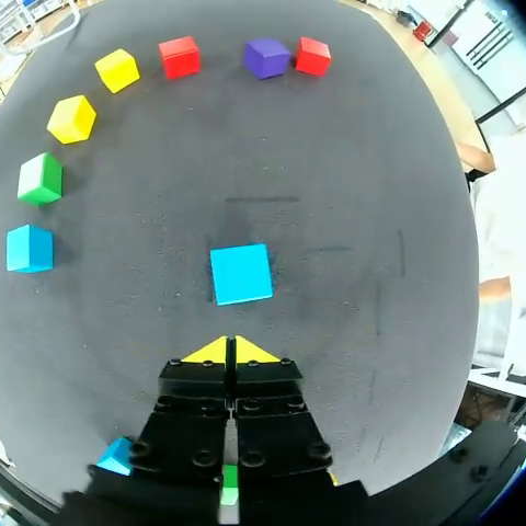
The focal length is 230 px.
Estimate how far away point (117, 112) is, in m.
0.154
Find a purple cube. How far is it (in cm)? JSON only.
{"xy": [267, 57], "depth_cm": 14.2}
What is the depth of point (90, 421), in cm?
12.7
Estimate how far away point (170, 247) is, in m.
0.148
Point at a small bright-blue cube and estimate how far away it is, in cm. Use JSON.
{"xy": [240, 267], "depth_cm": 12.3}
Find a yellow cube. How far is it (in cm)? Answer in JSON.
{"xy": [70, 125], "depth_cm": 12.5}
